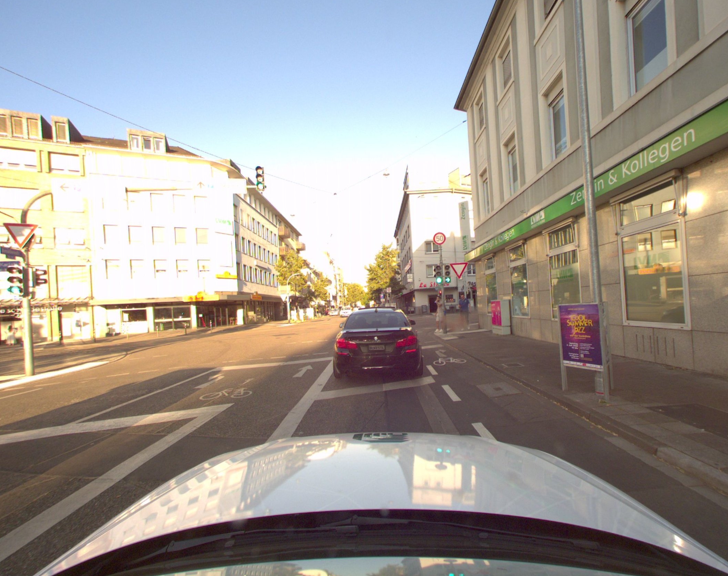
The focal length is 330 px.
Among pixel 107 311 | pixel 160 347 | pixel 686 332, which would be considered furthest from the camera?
pixel 107 311

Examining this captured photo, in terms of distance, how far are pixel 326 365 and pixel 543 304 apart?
6.69 metres

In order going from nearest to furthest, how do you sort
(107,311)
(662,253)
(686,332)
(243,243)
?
(686,332), (662,253), (107,311), (243,243)

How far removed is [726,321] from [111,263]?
125 ft

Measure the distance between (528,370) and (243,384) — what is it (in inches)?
224

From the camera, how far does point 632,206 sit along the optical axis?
680cm

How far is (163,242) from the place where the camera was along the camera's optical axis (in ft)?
124

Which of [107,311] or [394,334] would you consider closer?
[394,334]

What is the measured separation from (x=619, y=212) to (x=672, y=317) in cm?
239

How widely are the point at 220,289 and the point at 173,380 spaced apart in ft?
91.5

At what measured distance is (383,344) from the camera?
6271 millimetres

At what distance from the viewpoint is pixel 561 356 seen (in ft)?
15.9

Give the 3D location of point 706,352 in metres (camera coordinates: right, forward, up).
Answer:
(5.30, 4.95, -0.98)

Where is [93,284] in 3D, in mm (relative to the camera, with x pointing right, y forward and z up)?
(-23306, 29892, 257)

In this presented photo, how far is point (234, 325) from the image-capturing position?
1403 inches

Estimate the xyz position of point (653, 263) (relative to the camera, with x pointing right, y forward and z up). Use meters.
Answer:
(5.27, 5.94, 0.42)

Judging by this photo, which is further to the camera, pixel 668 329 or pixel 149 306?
pixel 149 306

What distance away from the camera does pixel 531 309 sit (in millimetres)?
10718

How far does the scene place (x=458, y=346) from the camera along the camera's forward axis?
1023cm

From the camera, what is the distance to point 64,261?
29348mm

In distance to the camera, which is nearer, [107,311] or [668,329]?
[668,329]

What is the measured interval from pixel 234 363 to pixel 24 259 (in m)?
30.6

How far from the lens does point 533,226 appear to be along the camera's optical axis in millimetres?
9476
